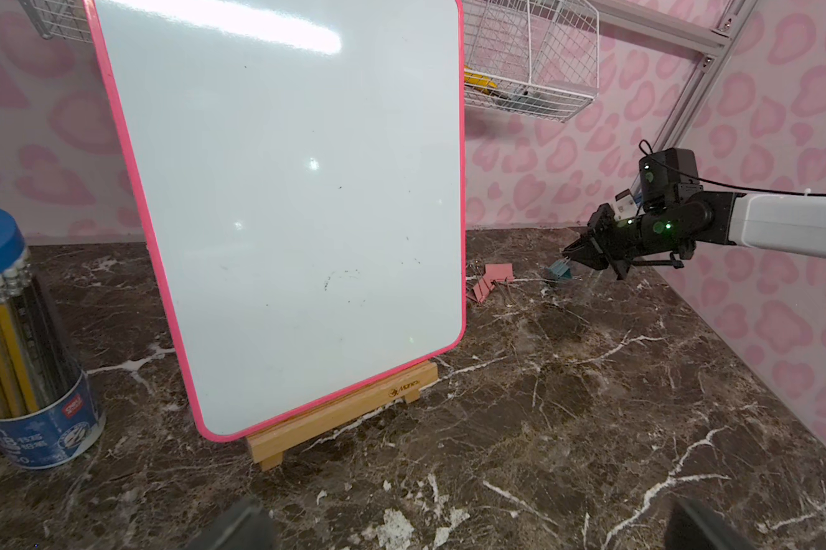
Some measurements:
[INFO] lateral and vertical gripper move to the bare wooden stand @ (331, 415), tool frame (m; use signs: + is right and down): (-0.13, 0.19)
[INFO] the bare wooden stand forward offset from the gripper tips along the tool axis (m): 0.23
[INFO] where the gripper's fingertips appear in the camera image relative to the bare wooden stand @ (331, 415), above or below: below
